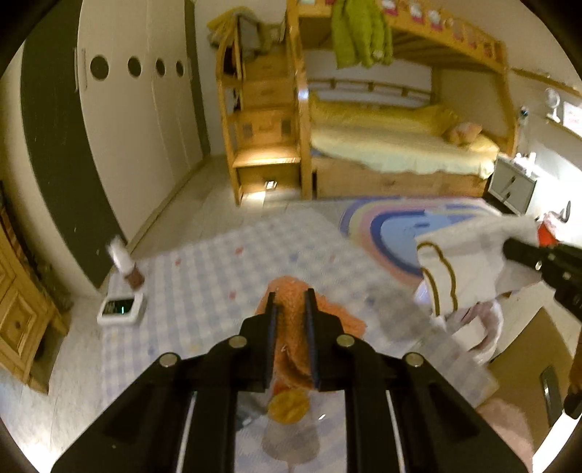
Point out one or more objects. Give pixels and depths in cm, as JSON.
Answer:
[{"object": "fuzzy orange knitted cloth", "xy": [297, 342], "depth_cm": 9.9}, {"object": "checked blue-and-white tablecloth", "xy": [203, 276], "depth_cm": 33.6}]

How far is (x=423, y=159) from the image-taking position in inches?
46.44

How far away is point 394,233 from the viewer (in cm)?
107.2

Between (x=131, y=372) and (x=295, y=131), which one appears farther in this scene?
(x=295, y=131)

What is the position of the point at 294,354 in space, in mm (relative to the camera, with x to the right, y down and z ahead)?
(2, 52, 98)

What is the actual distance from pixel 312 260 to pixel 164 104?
1.82 meters

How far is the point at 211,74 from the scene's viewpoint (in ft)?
6.18

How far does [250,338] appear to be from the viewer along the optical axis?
0.08 m

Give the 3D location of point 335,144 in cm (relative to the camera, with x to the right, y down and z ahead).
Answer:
(25.1, -56.1, 114.2)

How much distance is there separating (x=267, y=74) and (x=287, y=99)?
457 mm

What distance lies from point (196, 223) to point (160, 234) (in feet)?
0.81

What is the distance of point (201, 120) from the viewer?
211.4 centimetres

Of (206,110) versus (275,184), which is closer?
(275,184)

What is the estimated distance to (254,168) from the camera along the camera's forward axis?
1.39m

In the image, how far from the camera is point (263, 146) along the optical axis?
146.2 centimetres

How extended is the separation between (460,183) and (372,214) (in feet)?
2.79

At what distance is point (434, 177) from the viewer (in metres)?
1.26

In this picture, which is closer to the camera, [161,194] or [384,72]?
[161,194]
